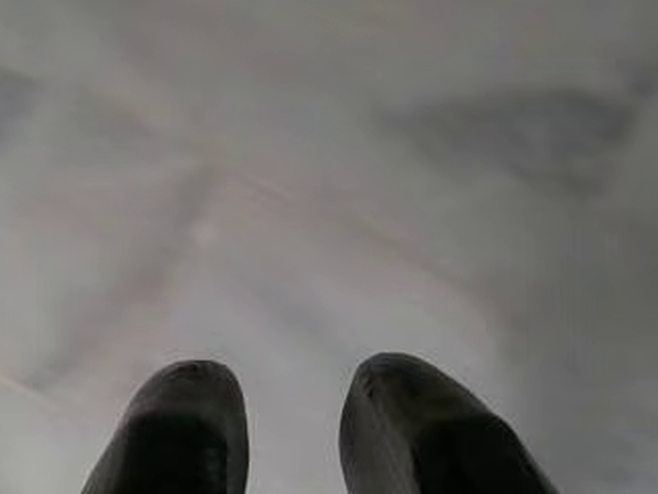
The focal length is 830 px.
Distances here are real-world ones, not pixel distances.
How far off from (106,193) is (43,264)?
8.7 centimetres

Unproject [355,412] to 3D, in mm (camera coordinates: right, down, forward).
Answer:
(3, 19, 92)

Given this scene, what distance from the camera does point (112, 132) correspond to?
30.22 inches

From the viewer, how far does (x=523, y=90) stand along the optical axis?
83.0cm

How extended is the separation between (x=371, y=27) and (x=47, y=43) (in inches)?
12.20

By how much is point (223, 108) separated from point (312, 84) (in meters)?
0.087

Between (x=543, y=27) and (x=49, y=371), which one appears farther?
(x=543, y=27)

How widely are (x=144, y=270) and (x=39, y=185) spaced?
0.134 metres

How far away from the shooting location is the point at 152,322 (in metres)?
0.714

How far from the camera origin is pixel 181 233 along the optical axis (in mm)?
740

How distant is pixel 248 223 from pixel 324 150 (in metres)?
0.102

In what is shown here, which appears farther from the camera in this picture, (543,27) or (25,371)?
(543,27)

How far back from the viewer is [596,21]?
2.829ft

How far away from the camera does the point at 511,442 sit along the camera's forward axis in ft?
0.244

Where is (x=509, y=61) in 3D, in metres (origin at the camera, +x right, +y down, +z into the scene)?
(0.170, -0.176, 0.836)

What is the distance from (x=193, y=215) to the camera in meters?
0.745

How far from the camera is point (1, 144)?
76.4 centimetres

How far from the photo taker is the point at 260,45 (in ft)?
2.631

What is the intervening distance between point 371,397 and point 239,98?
2.368ft

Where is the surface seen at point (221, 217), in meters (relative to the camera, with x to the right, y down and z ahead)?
(-0.097, -0.026, 0.745)
